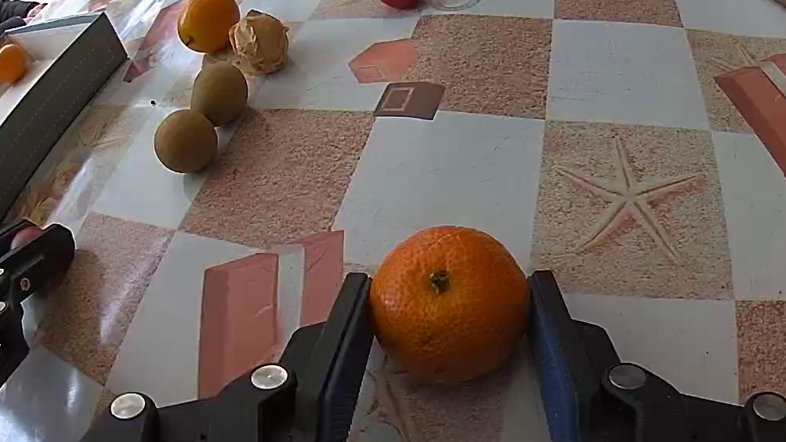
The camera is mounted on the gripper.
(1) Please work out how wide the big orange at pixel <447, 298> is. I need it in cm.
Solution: The big orange at pixel <447, 298> measures 3.5 centimeters across.
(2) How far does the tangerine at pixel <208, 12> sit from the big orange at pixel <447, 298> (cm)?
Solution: The distance separating the big orange at pixel <447, 298> and the tangerine at pixel <208, 12> is roughly 20.4 centimeters.
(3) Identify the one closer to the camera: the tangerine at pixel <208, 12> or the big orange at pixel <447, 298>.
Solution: When the tangerine at pixel <208, 12> and the big orange at pixel <447, 298> are compared by distance to the camera, the closer is the big orange.
